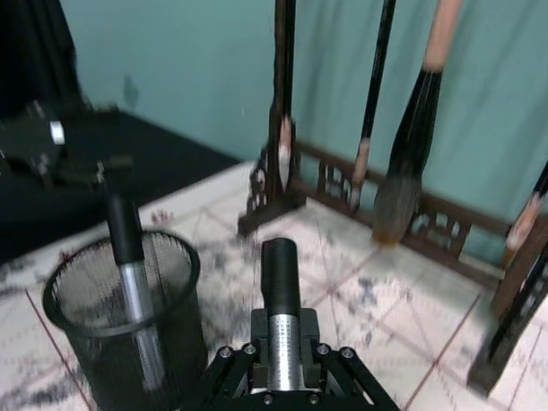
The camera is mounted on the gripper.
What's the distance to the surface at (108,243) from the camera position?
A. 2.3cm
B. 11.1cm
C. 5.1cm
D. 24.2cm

D

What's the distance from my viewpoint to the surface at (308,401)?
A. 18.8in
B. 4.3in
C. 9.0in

B

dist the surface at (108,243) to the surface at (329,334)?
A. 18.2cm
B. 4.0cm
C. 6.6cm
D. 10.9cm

A

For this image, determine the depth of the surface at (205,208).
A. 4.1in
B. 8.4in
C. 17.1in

C

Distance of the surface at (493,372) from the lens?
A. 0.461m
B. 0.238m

B

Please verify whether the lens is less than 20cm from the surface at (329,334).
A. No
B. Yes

A

